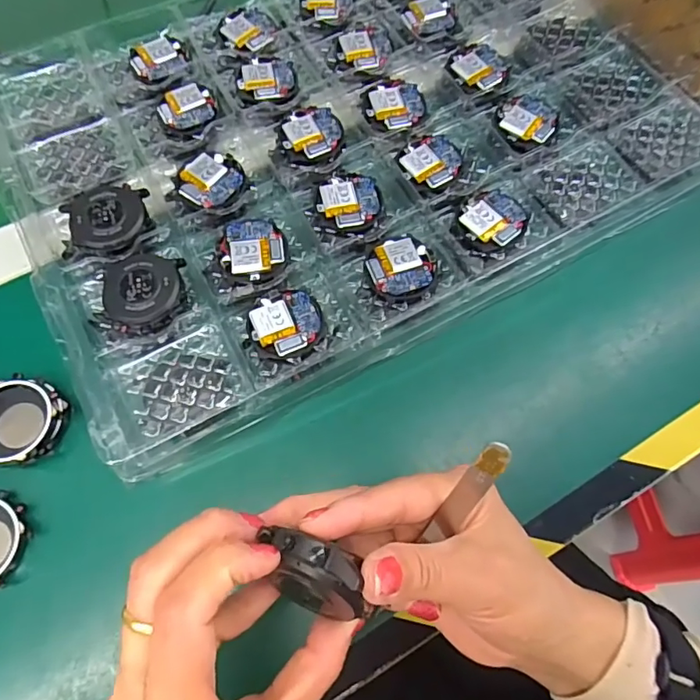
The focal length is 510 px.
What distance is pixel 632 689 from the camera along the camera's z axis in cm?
21.4

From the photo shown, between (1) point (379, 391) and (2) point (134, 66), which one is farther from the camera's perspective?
(2) point (134, 66)

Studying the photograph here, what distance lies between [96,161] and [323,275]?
174 millimetres

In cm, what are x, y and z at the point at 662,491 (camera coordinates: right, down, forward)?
(64.9, 29.4, 106.1)

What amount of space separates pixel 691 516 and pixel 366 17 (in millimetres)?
1100

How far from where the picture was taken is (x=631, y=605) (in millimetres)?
233

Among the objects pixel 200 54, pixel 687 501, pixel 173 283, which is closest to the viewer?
pixel 173 283

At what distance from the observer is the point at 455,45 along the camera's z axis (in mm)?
372

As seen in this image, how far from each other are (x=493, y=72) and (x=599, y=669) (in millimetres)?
360

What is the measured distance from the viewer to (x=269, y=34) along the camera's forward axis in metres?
0.375

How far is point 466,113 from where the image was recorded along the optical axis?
0.349 m

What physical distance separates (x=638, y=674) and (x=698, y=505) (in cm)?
99.1

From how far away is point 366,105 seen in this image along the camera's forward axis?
35.1 centimetres

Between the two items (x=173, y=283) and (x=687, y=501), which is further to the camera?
(x=687, y=501)

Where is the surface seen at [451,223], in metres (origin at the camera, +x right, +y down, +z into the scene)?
(0.063, -0.079, 0.317)

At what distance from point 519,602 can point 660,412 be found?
16.5 cm

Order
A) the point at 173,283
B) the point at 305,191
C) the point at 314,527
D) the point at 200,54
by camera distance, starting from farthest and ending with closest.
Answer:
1. the point at 200,54
2. the point at 305,191
3. the point at 173,283
4. the point at 314,527

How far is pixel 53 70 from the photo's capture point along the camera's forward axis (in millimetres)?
359

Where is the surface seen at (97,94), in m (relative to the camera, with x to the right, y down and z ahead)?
(-0.177, -0.179, 0.359)

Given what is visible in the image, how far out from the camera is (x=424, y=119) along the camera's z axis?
0.346 m

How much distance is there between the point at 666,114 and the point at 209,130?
1.017ft

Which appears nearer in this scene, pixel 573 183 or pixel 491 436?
pixel 491 436

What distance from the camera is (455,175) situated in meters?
0.330
